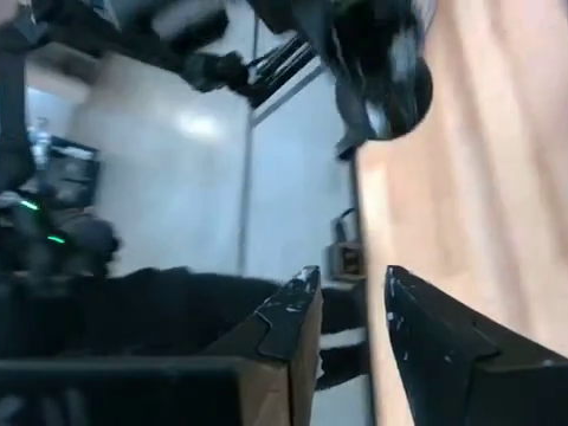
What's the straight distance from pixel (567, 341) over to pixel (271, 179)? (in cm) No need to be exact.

Around 206 cm.

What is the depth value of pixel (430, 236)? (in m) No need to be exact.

It's 0.43 m away.

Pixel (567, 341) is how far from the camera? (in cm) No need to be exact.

30 cm, roughly.

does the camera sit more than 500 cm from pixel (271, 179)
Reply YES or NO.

NO

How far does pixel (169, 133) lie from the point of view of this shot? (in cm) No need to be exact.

Somewhere near 394 cm.

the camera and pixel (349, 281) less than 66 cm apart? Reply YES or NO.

YES

